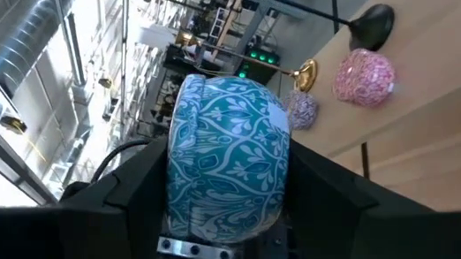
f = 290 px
- To pick up the teal-and-white patterned round holder @ column 226, row 160, how wide is it across? [cm] Leave out the unit.
= 3.8
- How far does the teal-and-white patterned round holder @ column 226, row 160 lie from the point of view of this shot? [cm] Leave out the unit.
= 8.5
- From the image, estimate how long the teal-and-white patterned round holder @ column 226, row 160 really is. [cm] Leave out the unit.
= 5.7
